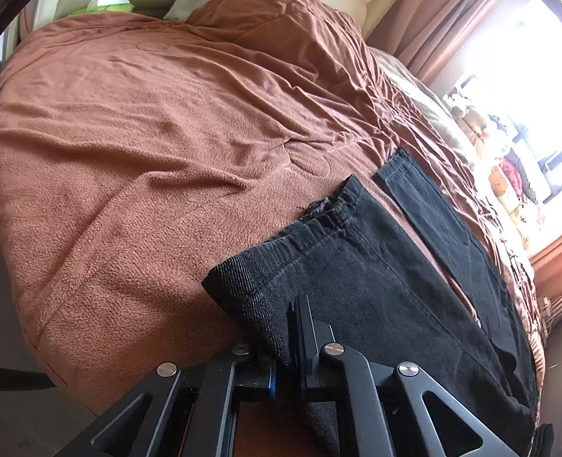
Of point (102, 365) and point (398, 89), which has the smaller depth?

point (102, 365)

What's the range from the camera to point (375, 58), in cm?

74.3 cm

How much distance separates the camera from point (141, 128), in cm?

16.3 cm

Distance of point (398, 89) relative to point (207, 319), in cm?

94.7 cm

What's the z-distance of point (207, 319) from the camera, in cm?

11.1 cm

Point (430, 297) nearer to the lens than point (384, 297)? (Y/N)

N

Q: distance between point (430, 297) and point (102, 365), in cm?

27.4 cm

How far is point (141, 128) from point (384, 297), in cm?

24.5 cm

